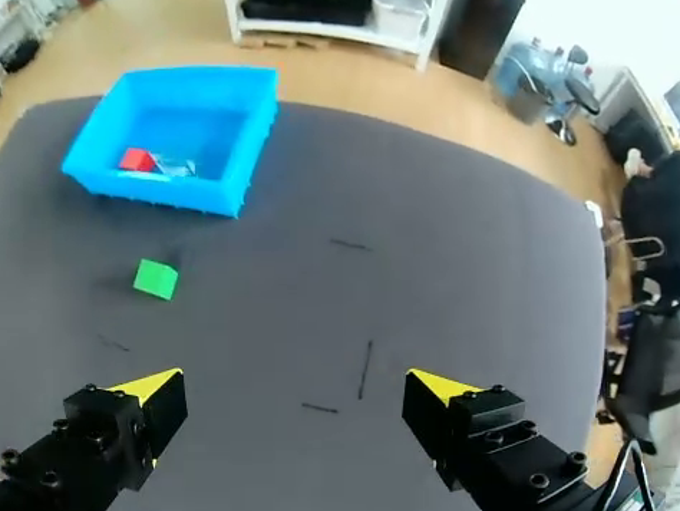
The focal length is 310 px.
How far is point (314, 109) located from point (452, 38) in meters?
1.585

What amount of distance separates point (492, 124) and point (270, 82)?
60.40 inches

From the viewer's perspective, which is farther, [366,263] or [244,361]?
[366,263]

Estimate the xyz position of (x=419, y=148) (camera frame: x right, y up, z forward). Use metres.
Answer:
(0.103, 0.135, 0.361)

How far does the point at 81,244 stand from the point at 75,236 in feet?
0.062

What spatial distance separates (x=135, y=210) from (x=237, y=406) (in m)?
0.248

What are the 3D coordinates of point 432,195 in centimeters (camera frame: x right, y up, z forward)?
(10.8, 6.9, 33.9)

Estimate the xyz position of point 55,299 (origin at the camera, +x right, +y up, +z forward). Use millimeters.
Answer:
(-340, -49, 243)

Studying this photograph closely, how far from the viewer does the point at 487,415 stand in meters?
0.066

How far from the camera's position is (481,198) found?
1.142 ft

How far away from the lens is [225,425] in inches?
9.31

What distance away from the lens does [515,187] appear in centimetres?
36.4

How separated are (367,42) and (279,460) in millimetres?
1968

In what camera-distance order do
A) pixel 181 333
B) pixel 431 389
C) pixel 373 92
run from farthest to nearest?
1. pixel 373 92
2. pixel 181 333
3. pixel 431 389

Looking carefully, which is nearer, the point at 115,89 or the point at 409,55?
the point at 115,89

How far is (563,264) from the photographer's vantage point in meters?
0.337

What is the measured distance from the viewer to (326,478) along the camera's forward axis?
0.757 ft

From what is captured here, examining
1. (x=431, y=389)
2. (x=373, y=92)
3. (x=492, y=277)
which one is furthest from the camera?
(x=373, y=92)

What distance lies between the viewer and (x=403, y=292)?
298 millimetres

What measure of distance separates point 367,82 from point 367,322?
4.734 feet

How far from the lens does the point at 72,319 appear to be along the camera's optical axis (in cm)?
24.2

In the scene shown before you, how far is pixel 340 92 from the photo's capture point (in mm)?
1321

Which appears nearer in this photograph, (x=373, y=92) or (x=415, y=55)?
(x=373, y=92)
